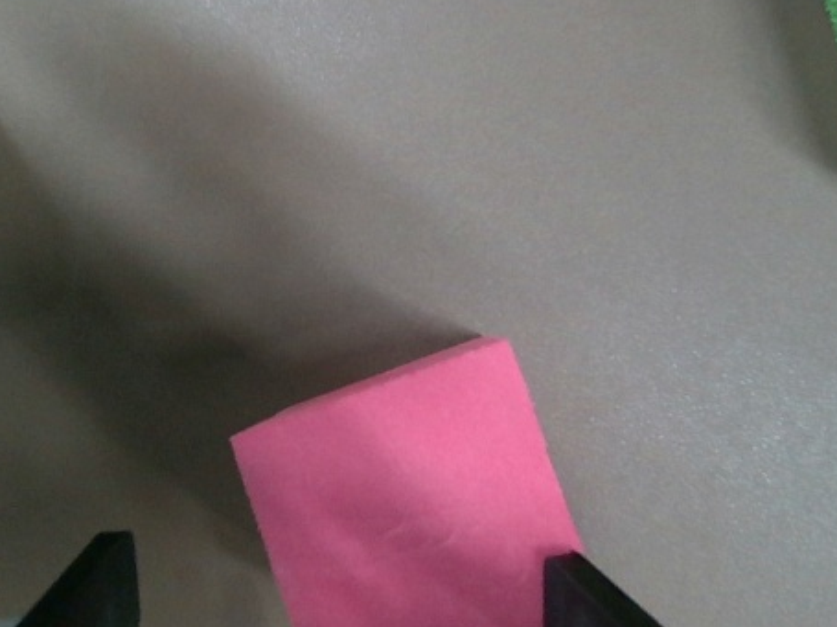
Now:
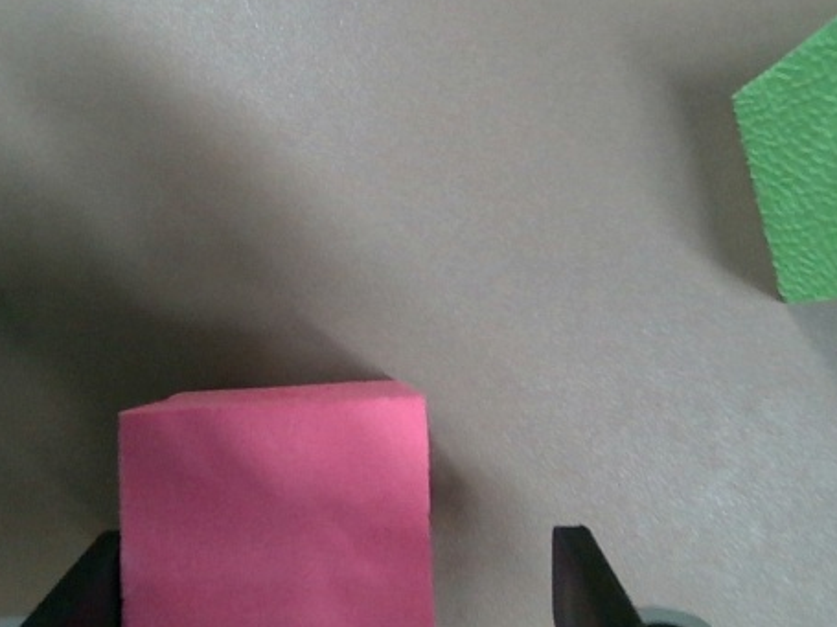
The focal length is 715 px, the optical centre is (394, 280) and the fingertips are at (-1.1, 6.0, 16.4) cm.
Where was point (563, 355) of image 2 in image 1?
[670, 271]
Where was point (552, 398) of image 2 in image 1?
[662, 315]
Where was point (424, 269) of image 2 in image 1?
[503, 212]
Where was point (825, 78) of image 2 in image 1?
out of view
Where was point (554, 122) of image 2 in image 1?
[638, 41]
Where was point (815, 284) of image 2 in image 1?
out of view
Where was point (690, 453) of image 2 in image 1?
[810, 356]
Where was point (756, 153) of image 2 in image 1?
out of view
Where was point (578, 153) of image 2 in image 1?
[669, 67]
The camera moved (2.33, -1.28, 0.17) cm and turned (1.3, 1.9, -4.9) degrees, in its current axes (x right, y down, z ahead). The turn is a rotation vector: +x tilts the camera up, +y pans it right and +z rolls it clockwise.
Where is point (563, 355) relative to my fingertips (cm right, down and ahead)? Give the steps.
Match in image 1: (670, 271)
Lens distortion: small
Without the rotation = (670, 271) rotated by (-1.3, -1.9, 4.9) degrees = (642, 310)
Shift in x = 642 - 563 = 79 px
Pixels from centre = 642 - 394 = 248 px
Depth = (focal length × move right - pixels from centre × move ahead) / shift = (715 × 2.33 - 248 × 0.17) / 79 = (1665.95 - 42.16) / 79 = 1623.79 / 79 = 20.6 cm
Right of the camera = (x - centre x) × depth / focal length = (563 - 394) × 20.6 / 715 = 4.9 cm
Down from the camera = (y - centre y) × depth / focal length = (355 - 280) × 20.6 / 715 = 2.2 cm
From the fingertips = (right, down, depth) - fingertips = (4.9, 2.2, 20.6) - (-1.1, 6.0, 16.4) = (6.0, -3.8, 4.2) cm
Would closing now pinch that exact spot? no
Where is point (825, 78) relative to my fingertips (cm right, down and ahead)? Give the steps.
Match in image 1: out of view, so can't triangulate
Estimated depth ≈ 15.7 cm
Right of the camera ≈ 9.6 cm
Down from the camera ≈ -4.5 cm
From the fingertips = (right, down, depth) - fingertips = (9.6, -4.5, 15.7) - (-1.1, 6.0, 16.4) = (10.7, -10.5, -0.7) cm
Would closing now pinch that exact spot? no
